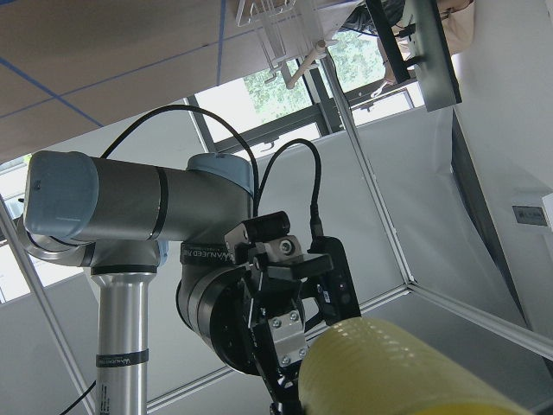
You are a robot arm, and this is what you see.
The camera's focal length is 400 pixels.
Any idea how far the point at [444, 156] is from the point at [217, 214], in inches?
115.0
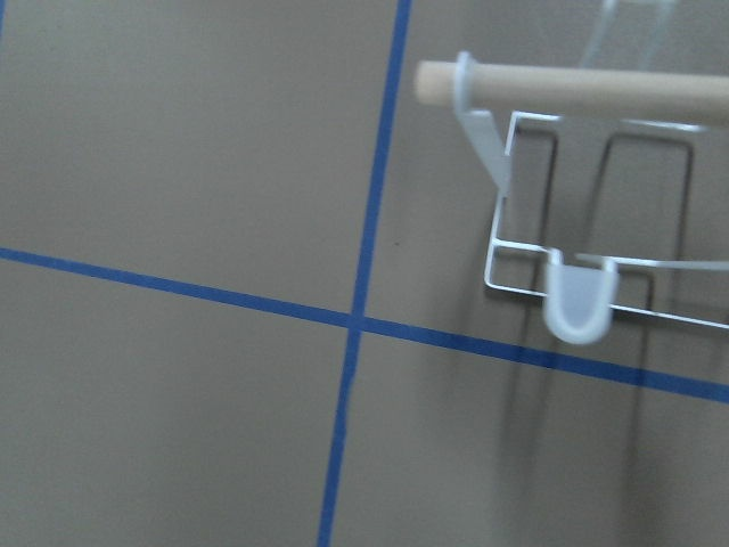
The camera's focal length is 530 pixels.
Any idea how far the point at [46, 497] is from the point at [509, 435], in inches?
15.7
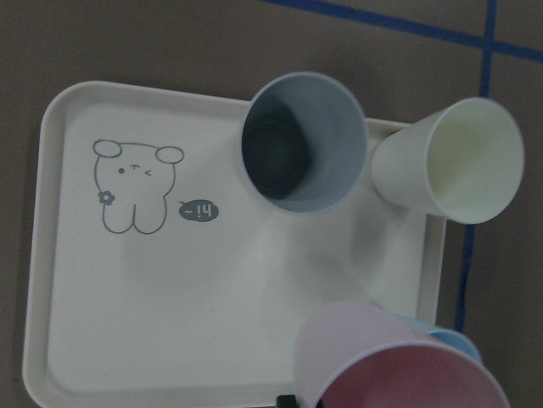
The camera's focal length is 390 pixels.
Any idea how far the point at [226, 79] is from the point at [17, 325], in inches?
8.7
